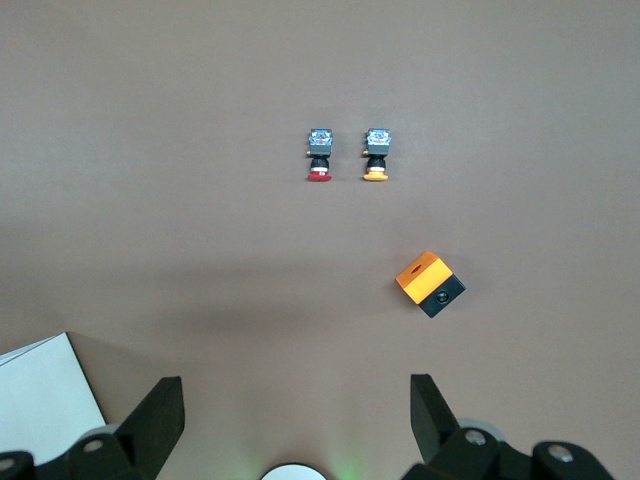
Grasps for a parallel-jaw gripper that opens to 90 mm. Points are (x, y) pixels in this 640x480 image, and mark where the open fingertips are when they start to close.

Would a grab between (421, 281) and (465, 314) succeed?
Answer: No

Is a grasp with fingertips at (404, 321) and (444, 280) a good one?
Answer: No

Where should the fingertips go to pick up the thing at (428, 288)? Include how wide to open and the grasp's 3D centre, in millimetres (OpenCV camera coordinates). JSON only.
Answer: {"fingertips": [[408, 302], [451, 265]], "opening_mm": 90, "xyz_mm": [170, 67, 609]}

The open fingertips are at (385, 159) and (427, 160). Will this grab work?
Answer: No

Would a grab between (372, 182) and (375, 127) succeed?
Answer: Yes

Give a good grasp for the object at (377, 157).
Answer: [[359, 155], [392, 155]]

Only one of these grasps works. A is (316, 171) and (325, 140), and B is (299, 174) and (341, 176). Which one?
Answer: B

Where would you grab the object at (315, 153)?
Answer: [[304, 156], [337, 156]]

